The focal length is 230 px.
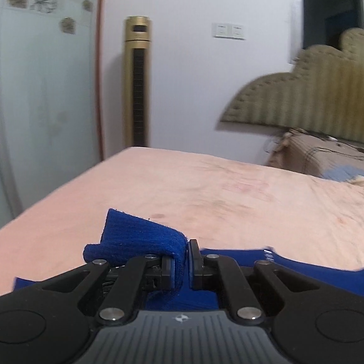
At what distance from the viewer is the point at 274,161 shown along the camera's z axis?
1233 millimetres

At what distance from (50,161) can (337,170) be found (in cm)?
119.6

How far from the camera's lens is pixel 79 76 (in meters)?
1.07

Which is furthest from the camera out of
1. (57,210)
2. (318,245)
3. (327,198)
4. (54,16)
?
(54,16)

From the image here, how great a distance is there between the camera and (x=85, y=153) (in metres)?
1.27

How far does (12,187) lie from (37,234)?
55.5 cm

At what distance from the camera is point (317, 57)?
103.7 cm

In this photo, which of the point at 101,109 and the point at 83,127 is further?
the point at 101,109

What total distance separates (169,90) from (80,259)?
1179mm

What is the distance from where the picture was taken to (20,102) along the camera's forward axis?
0.69 m

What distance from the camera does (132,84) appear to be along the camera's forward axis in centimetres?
102.9

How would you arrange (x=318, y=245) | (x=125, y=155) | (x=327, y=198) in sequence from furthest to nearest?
(x=125, y=155) > (x=327, y=198) > (x=318, y=245)

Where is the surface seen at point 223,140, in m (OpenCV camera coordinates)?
(0.248, -0.247, 1.358)

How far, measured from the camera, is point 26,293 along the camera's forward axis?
2.33 inches

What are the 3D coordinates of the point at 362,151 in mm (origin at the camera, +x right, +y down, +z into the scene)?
(1020, -179, 1027)

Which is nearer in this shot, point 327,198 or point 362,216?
point 362,216

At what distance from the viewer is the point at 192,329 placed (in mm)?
53

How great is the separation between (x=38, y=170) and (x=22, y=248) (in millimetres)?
701

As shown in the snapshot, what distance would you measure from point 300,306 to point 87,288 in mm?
70

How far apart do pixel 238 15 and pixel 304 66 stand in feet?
1.53

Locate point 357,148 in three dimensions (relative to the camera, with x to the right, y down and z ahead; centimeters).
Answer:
(103.8, -20.9, 109.4)

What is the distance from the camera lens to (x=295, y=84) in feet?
3.70

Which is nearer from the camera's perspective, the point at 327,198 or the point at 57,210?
the point at 57,210
